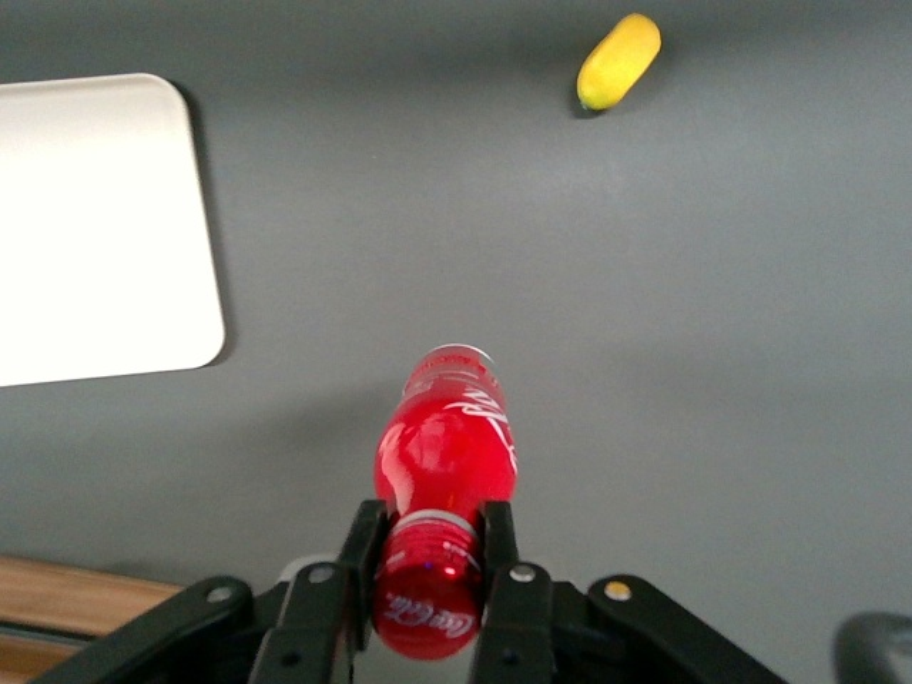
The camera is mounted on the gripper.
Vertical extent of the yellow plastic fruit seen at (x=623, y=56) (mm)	44
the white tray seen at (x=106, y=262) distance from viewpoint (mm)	502
